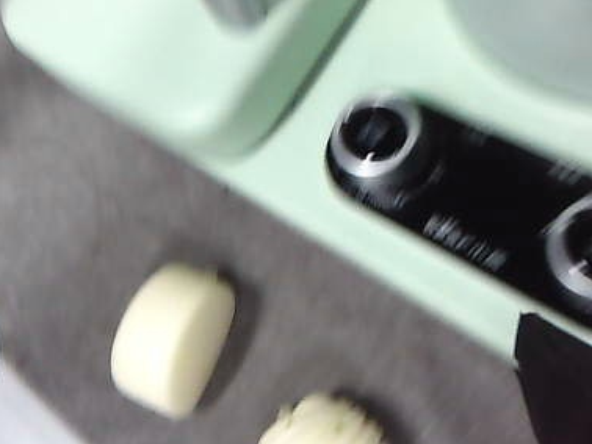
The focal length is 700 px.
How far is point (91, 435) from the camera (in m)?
0.344
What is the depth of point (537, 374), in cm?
11.3
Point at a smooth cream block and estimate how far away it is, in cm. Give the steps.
Position in the image: (171, 335)
Opposite edges: (142, 404), (198, 270)
Size in pixels = √((198 - 142)² + (404 - 270)²) = 145 px
True size ≈ 6.3 cm
Depth = focal length × true size / size in pixels = 700 × 6.3 / 145 = 30.4 cm
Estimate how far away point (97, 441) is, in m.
0.342
